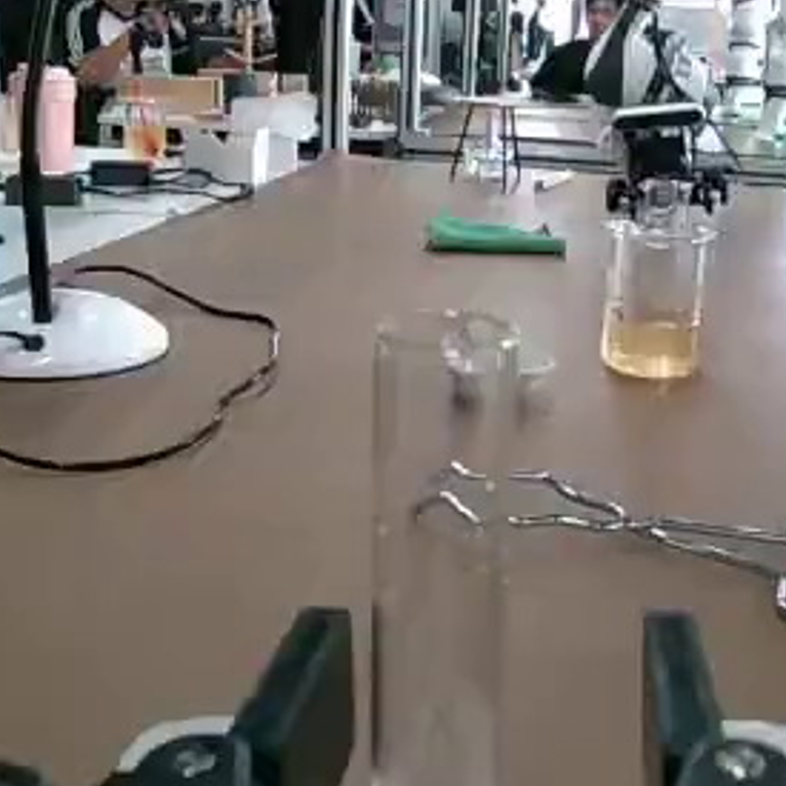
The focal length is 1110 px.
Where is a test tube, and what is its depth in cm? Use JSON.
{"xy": [444, 364], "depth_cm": 13.9}
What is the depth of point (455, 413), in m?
0.14
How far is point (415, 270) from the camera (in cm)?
106.4
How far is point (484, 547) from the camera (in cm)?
14.0
